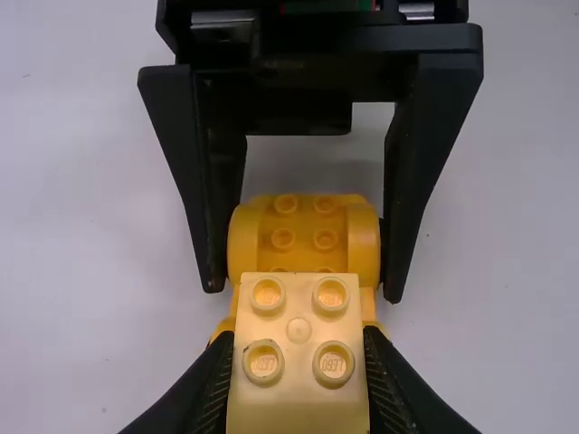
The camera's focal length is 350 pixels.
(1) Tell me the distance between the camera and the pale yellow two-by-two brick near 298,328.
A: 8.5cm
B: 5.2cm
C: 13.8cm
D: 22.6cm
Solution: A
(2) If I want the fingers aimed exactly at the pale yellow two-by-two brick near 298,328, how do I shift them without going forward? [centimetres]
Solution: 0.0cm to the left, 1.2cm up.
